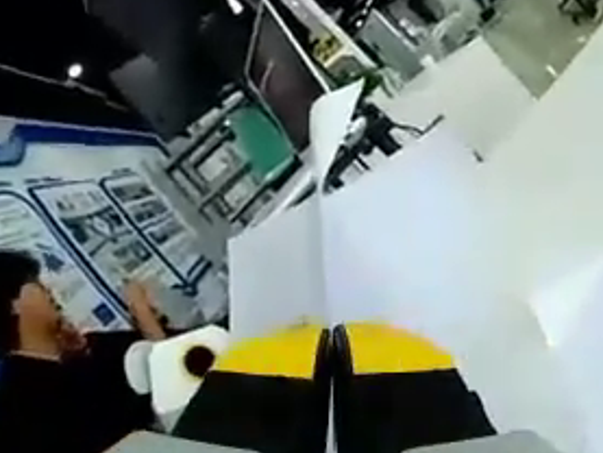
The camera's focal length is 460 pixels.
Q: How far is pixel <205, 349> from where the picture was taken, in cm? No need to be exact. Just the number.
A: 30
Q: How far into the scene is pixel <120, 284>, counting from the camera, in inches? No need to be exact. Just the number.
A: 109
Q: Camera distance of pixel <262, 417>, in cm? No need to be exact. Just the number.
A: 8
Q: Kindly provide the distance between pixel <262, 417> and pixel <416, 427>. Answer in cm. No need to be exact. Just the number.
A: 3
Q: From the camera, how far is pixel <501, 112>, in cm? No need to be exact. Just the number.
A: 186
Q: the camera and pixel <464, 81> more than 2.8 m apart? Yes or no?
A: No.
